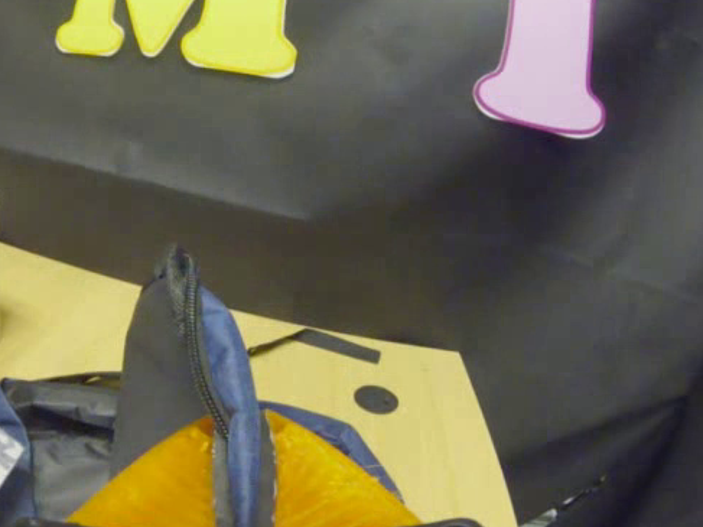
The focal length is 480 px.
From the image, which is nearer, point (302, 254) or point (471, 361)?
point (302, 254)

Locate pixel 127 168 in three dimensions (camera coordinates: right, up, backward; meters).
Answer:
(-0.296, 0.148, -0.576)

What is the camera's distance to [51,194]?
60.4 centimetres

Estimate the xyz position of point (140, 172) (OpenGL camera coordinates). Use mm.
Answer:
(-276, 139, -576)

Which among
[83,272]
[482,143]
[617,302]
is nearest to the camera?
[482,143]

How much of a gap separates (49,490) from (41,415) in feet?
0.294

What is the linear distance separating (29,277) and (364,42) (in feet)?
2.005

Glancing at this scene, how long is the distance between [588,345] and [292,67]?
0.575 m

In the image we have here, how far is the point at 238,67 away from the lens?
0.522m

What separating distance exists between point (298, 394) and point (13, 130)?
0.610 metres

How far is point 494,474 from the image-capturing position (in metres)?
0.478

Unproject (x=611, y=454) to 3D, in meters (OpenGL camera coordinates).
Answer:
(0.471, -0.363, -0.664)

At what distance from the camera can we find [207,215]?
593 millimetres

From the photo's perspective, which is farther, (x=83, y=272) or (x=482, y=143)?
(x=83, y=272)

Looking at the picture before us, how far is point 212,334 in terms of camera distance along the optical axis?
0.152 meters

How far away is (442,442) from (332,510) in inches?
18.89

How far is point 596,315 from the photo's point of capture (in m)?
0.597

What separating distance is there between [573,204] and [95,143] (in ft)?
2.095

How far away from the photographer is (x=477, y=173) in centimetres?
53.9

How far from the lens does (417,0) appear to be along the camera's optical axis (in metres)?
0.468

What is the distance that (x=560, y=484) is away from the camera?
711mm

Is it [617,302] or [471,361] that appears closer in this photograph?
[617,302]

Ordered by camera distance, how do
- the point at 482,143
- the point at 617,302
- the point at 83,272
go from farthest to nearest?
1. the point at 83,272
2. the point at 617,302
3. the point at 482,143
